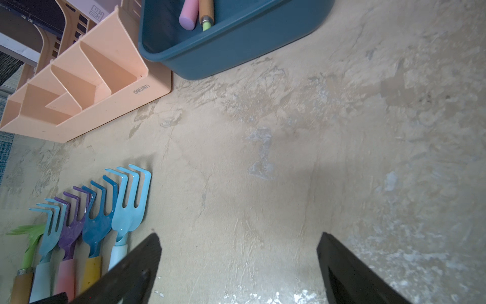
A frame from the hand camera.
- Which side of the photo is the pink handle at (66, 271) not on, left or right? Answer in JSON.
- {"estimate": "right"}
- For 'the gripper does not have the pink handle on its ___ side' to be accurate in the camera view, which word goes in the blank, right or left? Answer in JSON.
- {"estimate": "right"}
